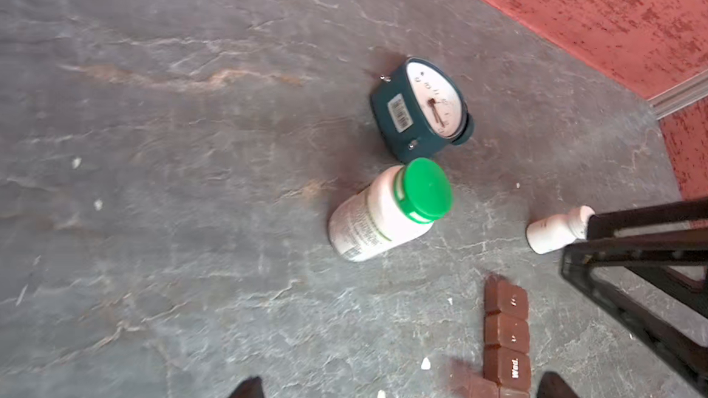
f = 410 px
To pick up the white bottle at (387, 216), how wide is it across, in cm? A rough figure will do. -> Approx. 4 cm
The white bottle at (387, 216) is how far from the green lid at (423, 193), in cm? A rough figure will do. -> Approx. 3 cm
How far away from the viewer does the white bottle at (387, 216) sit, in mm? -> Approx. 280 mm
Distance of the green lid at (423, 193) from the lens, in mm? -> Approx. 271 mm
